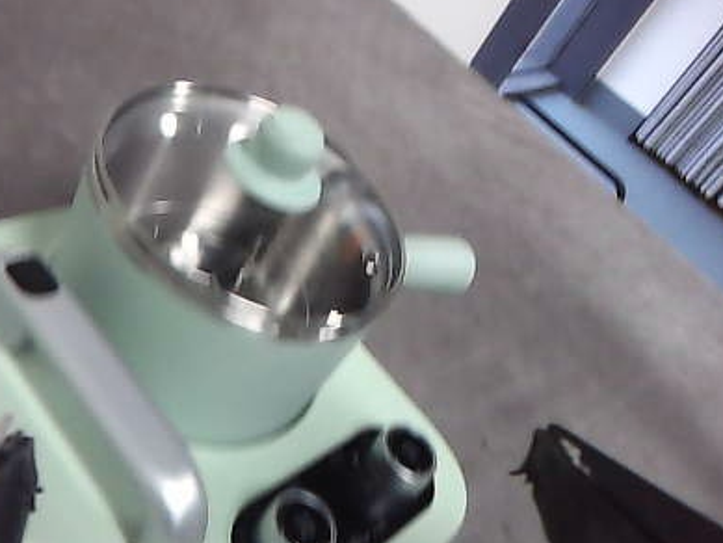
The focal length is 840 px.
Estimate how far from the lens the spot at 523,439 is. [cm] Roughly 60.9 cm from the viewpoint.
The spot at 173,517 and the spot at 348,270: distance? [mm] ~150 mm
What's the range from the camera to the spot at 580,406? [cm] That's 67.1 cm.
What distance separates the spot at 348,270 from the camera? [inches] Roughly 15.6 in from the viewpoint.
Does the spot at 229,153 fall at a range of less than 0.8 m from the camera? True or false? True
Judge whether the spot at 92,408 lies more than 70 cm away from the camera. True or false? False
